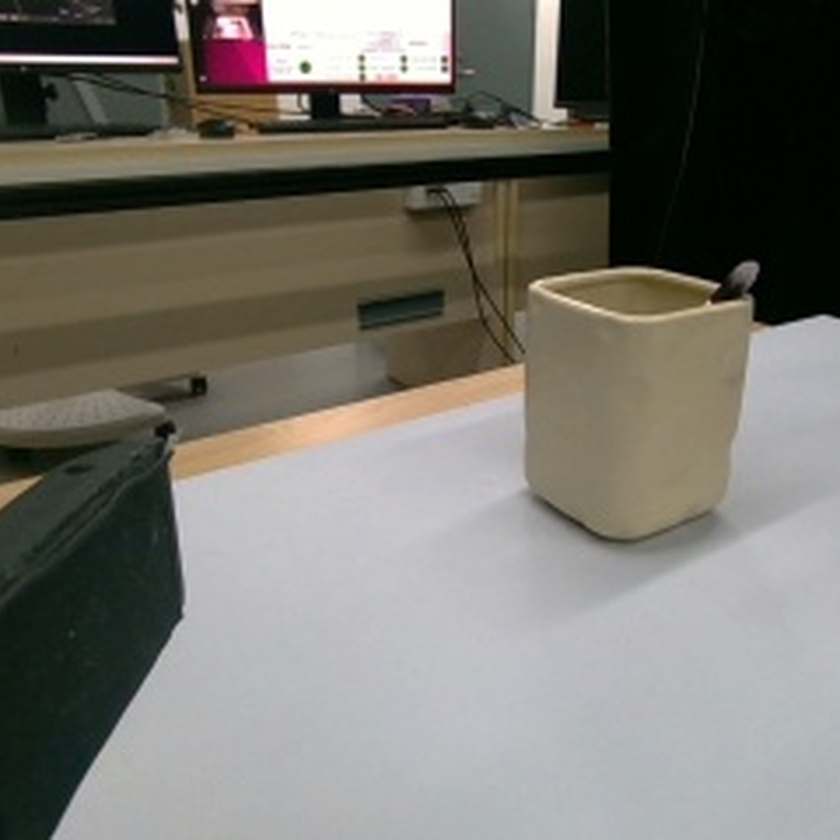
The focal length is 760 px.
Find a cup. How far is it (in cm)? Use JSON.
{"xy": [638, 348], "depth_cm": 30.2}
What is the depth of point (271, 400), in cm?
217.8
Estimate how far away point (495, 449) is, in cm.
44.0
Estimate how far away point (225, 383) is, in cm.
227.3
